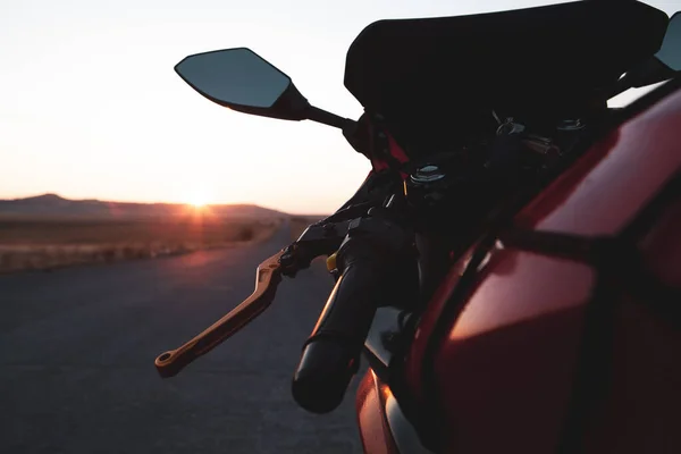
Q1. Determine the physical width of the throttle grip seen at 346,314.
A. 2.7 inches
B. 1.2 inches
A1. B.

Q2. What distance separates the throttle grip seen at 346,314 from the camera?
A. 13.6 inches
B. 20.2 inches
A2. B.

